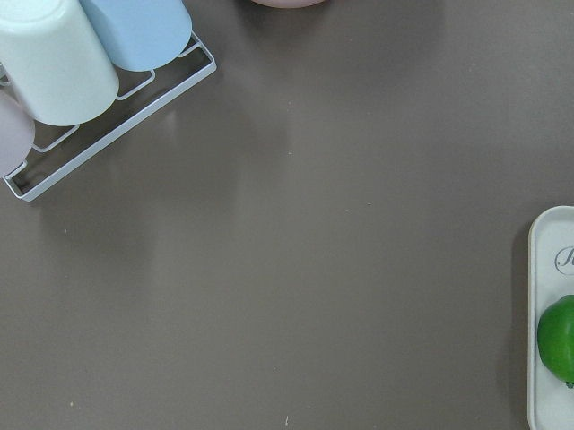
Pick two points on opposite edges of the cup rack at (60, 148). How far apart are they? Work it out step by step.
True span ≈ 23.1 cm
Edges: (5, 182), (202, 43)
Span in the image = √((202 − 5)² + (182 − 43)²) = 241 px
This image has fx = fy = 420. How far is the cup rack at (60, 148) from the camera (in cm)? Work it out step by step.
Distance from the camera = focal length × true span ÷ span in the image = 420 × 23.1 ÷ 241 = 40.3 cm
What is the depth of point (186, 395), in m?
0.363
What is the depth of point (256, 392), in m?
0.364
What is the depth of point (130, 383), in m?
0.364
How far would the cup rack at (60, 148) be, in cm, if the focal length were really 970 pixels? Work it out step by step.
Distance from the camera = focal length × true span ÷ span in the image = 970 × 23.1 ÷ 241 = 93.0 cm
